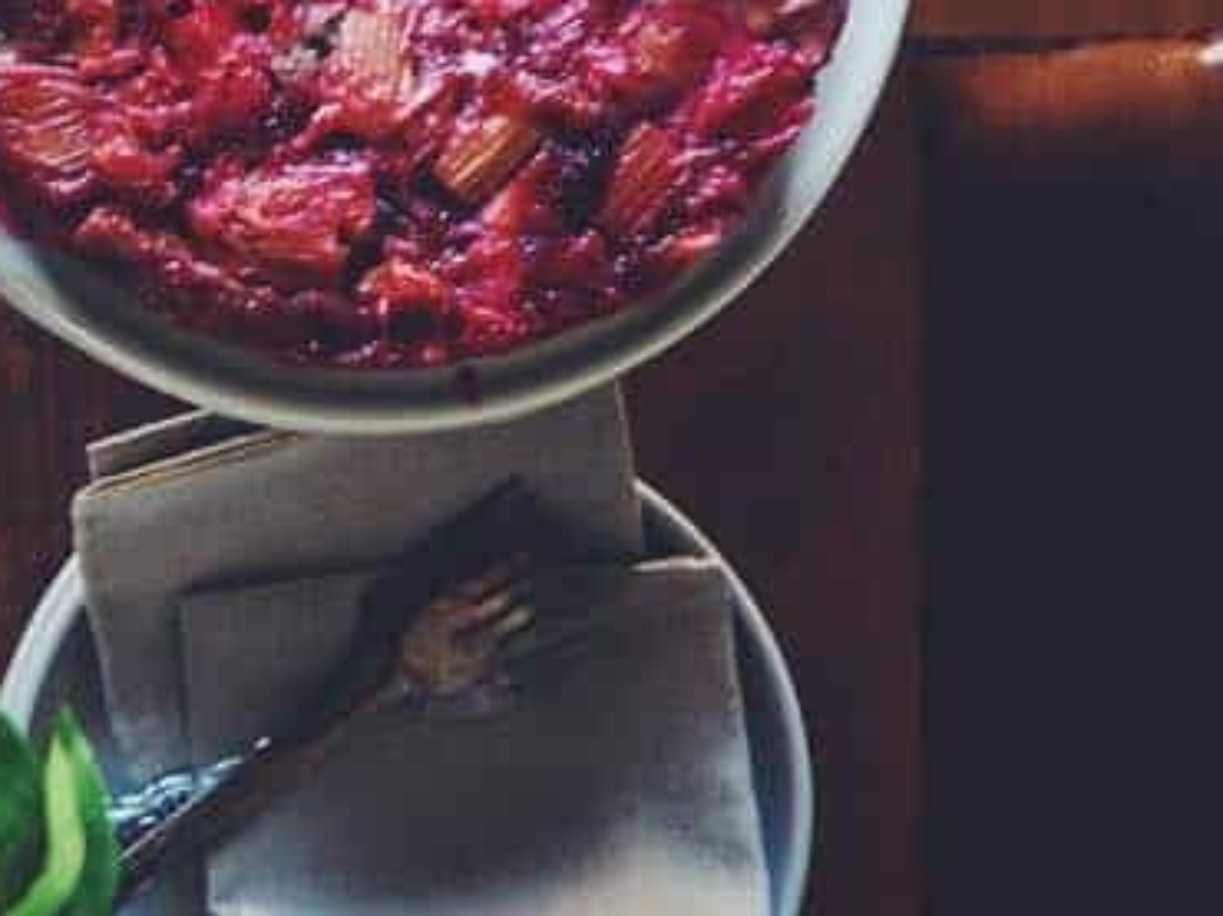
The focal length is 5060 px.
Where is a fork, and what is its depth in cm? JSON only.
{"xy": [385, 666], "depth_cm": 132.0}
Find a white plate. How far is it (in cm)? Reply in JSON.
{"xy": [117, 305], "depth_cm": 120.2}
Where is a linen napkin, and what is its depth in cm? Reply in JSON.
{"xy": [444, 887], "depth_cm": 133.2}
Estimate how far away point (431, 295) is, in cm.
117.9
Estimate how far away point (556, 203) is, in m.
1.19
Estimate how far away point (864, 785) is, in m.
1.41
